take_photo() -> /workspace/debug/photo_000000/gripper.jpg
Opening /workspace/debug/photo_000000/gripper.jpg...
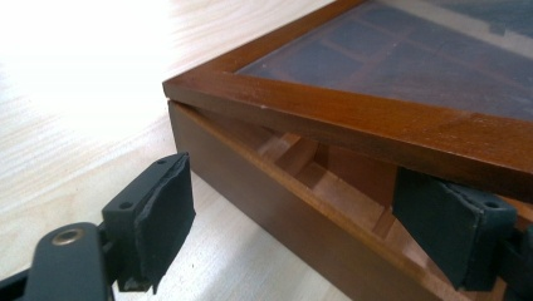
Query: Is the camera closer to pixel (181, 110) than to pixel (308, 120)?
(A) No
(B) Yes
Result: A
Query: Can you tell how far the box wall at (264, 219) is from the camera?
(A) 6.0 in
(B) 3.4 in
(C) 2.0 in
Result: A
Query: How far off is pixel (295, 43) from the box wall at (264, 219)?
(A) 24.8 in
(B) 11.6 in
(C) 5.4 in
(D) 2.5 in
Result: C
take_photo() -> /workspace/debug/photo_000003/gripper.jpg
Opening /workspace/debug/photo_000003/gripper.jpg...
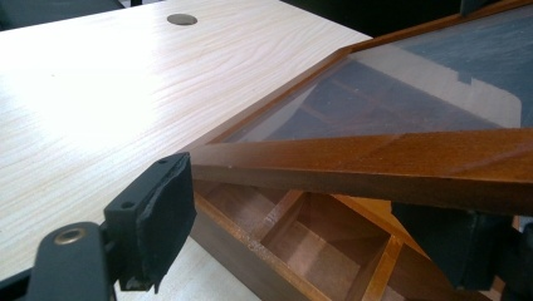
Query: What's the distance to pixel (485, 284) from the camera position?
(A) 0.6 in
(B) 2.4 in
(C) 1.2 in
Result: B
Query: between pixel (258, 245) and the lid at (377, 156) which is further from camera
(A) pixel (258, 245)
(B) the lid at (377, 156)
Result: A
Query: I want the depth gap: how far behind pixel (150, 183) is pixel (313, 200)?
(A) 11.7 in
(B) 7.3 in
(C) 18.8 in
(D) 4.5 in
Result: D
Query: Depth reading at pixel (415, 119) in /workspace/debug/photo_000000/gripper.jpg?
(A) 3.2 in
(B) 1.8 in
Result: A
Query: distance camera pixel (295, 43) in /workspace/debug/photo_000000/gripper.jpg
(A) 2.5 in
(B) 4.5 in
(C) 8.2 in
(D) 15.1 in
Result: C
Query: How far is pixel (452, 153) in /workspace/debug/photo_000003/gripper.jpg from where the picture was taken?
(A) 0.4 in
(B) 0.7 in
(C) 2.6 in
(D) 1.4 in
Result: C
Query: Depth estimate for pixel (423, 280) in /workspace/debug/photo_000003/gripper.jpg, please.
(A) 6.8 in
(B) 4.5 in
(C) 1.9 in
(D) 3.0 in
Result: A
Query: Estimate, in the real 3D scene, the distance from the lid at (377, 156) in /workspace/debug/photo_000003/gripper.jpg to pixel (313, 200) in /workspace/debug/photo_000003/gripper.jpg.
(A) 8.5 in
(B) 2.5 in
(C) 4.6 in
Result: C
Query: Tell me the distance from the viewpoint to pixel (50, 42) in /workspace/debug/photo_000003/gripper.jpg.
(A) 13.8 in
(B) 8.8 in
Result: A
